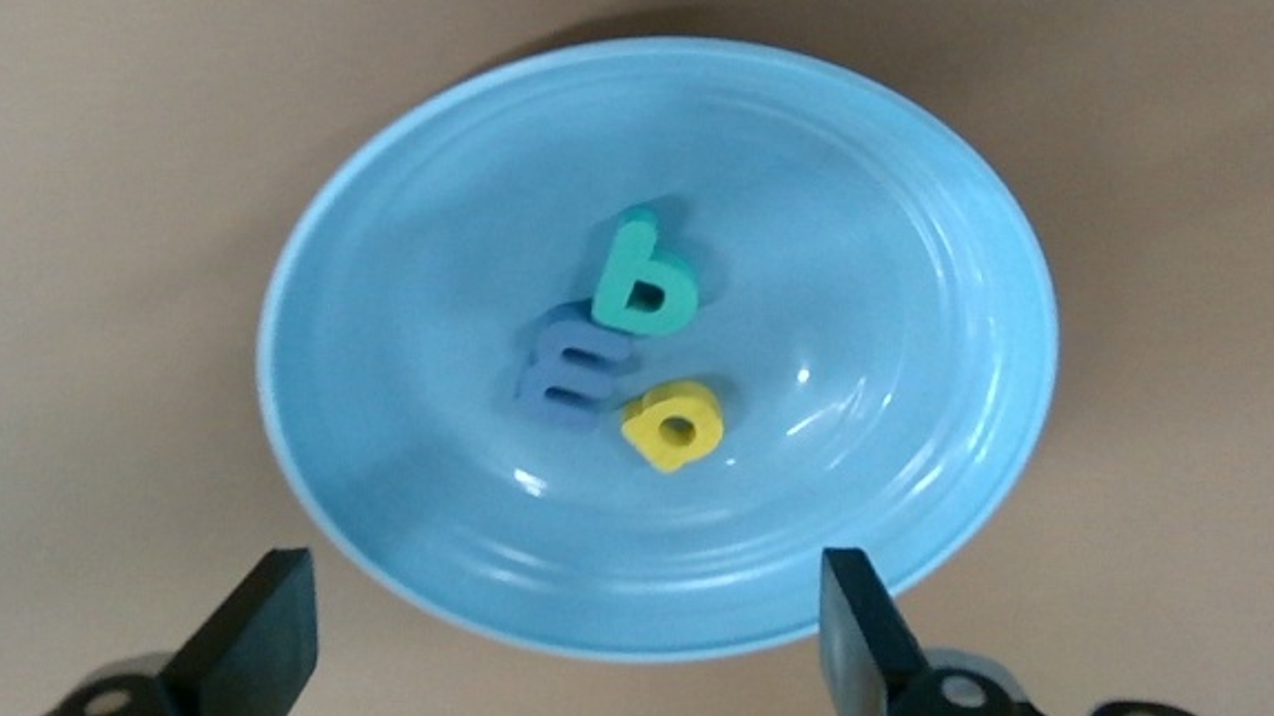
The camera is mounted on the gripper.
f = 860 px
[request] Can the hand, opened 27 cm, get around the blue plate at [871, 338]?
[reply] Yes.
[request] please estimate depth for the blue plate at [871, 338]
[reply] 22.7 cm.
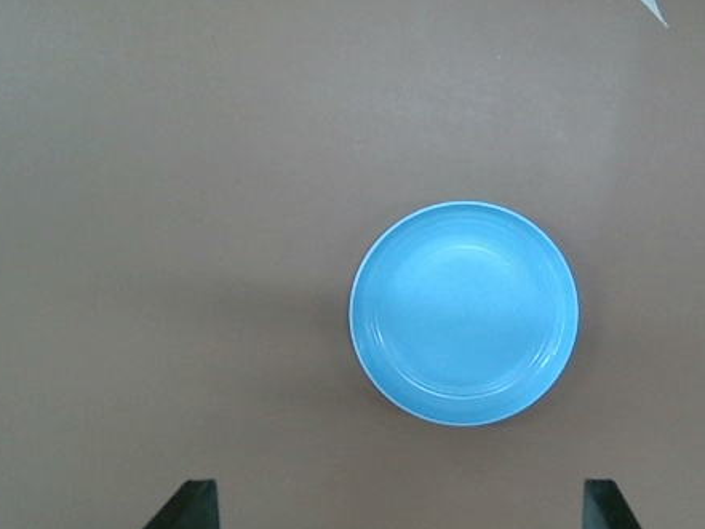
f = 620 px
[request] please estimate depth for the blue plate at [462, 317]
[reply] 55.3 cm.
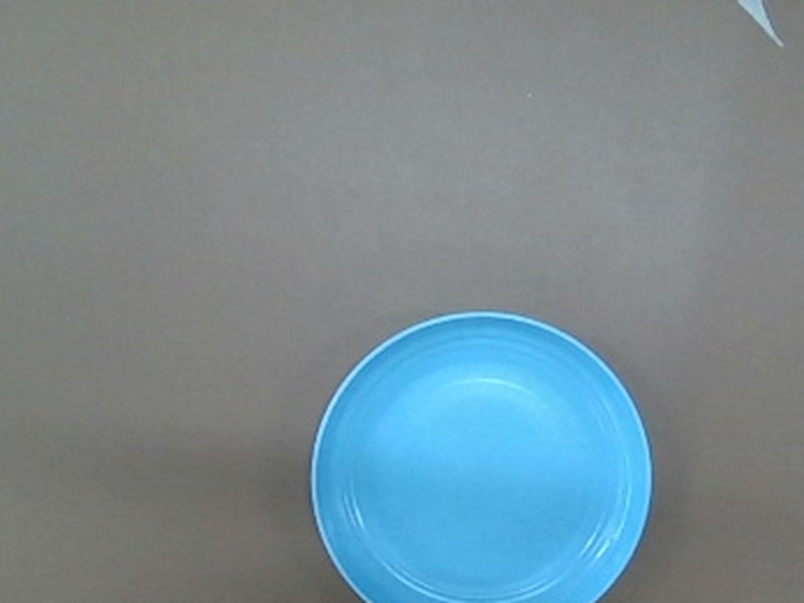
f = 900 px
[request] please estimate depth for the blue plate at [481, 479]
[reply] 53.9 cm.
